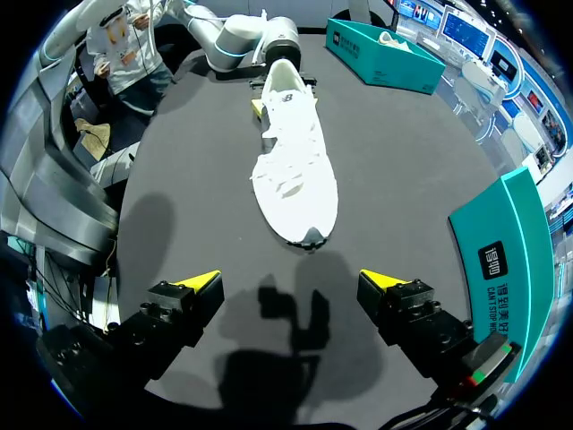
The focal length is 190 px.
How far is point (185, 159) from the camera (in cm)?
31.4
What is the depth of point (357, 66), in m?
0.429
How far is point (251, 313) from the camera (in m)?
0.209
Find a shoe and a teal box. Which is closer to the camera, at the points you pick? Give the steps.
Shoe: pixel (293, 179), depth: about 21.3 cm
Teal box: pixel (387, 66), depth: about 36.7 cm
Comparison: 21.3 < 36.7
Answer: shoe
